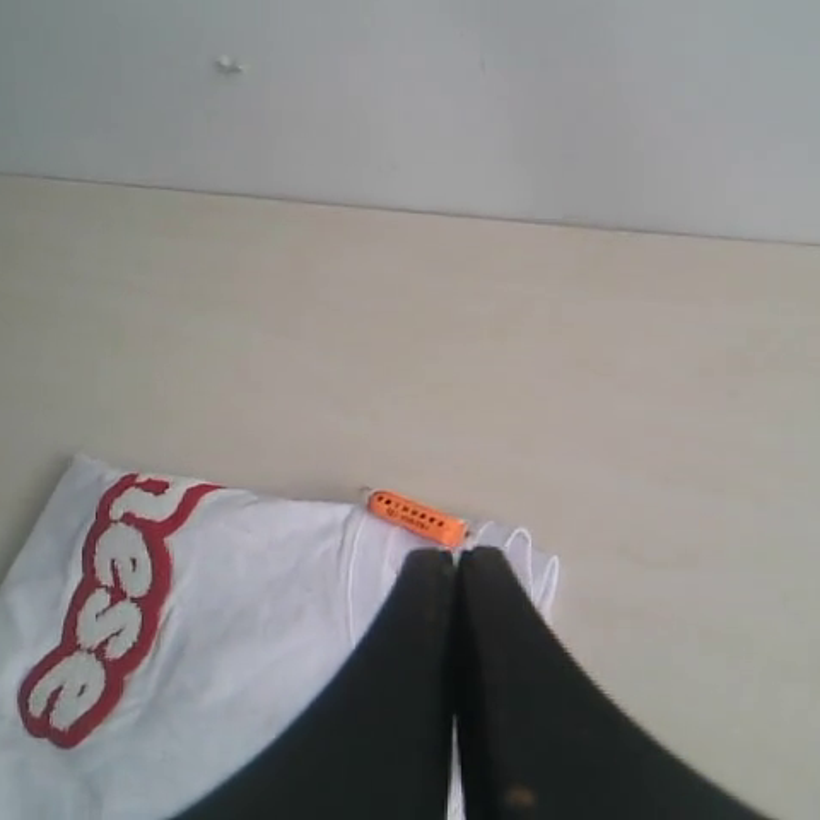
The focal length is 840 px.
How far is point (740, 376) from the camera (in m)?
0.450
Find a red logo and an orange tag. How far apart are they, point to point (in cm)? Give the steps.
Red logo: pixel (70, 691), depth ~ 46.7 cm
Orange tag: pixel (427, 521), depth ~ 45.0 cm
Offset in the image plane ~ 21.8 cm
Depth offset = 46.7 - 45.0 = 1.7 cm
Distance = sqrt(offset in the image plane**2 + depth offset**2) = sqrt(21.8**2 + 1.7**2) = 21.9 cm
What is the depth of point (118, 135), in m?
0.656
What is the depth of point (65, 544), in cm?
53.0
